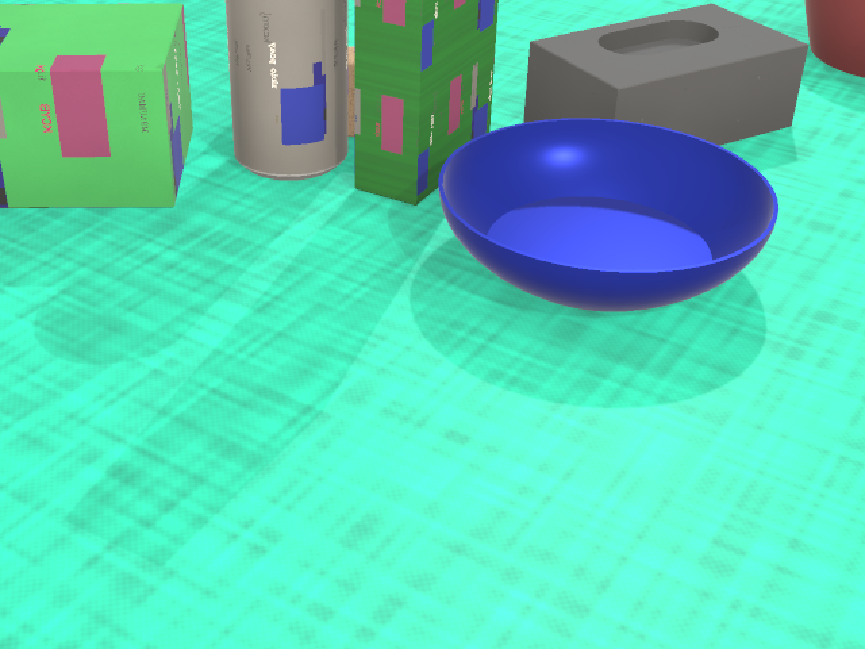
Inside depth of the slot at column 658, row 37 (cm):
0.9 centimetres
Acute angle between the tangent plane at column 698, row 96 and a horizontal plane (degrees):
90 degrees
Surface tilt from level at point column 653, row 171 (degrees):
52 degrees
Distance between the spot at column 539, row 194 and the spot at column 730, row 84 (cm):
11.5 centimetres
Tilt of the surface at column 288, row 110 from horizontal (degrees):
90 degrees
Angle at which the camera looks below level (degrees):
33 degrees
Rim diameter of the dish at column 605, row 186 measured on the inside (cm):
12.7 centimetres
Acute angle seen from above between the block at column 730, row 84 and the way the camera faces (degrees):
57 degrees
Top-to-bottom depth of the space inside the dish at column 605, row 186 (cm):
2.8 centimetres
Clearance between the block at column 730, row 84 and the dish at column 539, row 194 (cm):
1.1 centimetres
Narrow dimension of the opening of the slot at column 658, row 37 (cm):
3.2 centimetres
